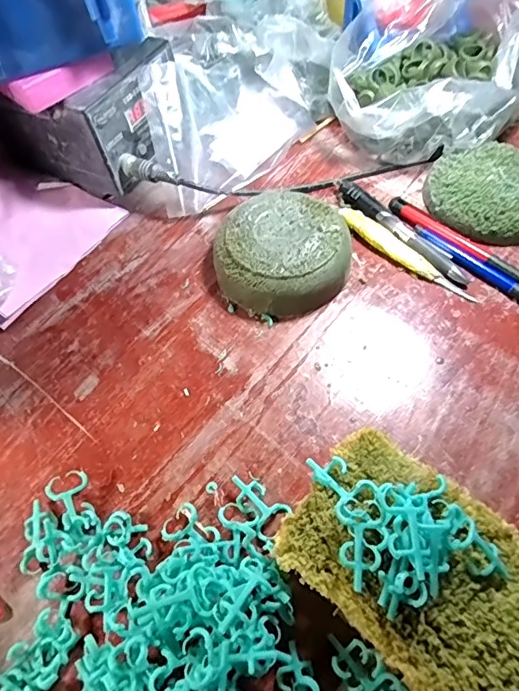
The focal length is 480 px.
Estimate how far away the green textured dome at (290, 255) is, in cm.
37.6
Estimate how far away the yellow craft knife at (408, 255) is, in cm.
38.8
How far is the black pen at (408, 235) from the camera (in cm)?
39.8
